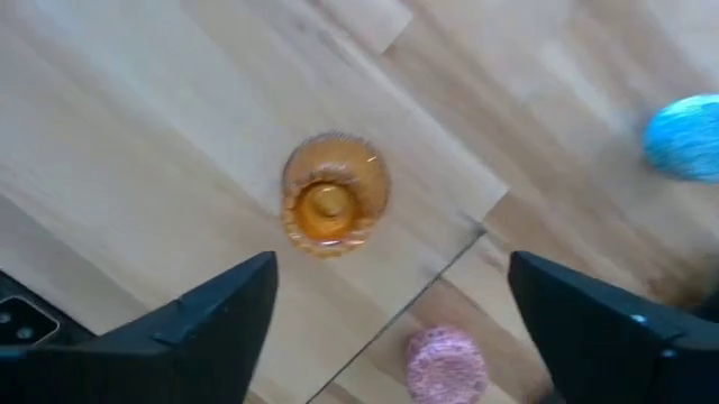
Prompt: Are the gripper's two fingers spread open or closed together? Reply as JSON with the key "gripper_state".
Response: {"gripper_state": "open"}

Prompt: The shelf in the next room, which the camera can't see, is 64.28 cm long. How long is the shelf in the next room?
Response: The shelf in the next room is 64.28 cm long.

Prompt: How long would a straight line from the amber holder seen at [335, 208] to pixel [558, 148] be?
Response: 19.0 cm

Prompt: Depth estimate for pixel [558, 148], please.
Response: 29.0 cm

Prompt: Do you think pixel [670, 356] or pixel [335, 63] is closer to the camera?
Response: pixel [670, 356]

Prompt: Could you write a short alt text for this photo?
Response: A robot gripper's dark fingers reach toward a small amber glass dish, with a shiny blue object and a sparkly pink one nearby.

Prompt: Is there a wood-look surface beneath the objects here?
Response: Yes, there is.

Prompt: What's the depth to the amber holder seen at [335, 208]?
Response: 22.8 cm

